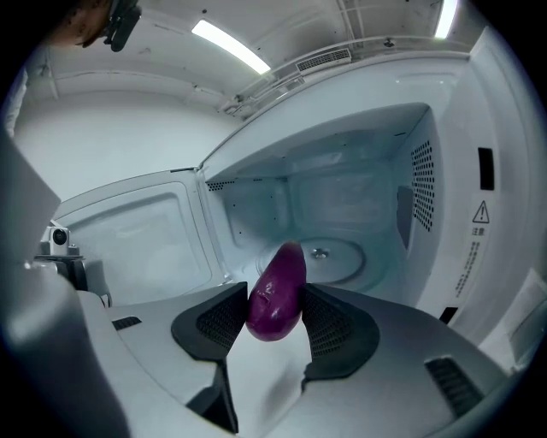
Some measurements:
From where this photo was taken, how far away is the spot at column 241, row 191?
29.0 cm
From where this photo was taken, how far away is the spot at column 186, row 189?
20.2 cm
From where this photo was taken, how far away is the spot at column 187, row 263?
21.1 cm
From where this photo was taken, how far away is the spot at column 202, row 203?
22.5 cm
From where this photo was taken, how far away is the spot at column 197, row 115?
174.8 cm
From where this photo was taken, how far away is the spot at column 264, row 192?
35.0 cm
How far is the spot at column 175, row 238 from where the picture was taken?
19.8 cm
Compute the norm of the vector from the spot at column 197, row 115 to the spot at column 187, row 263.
279.8 cm
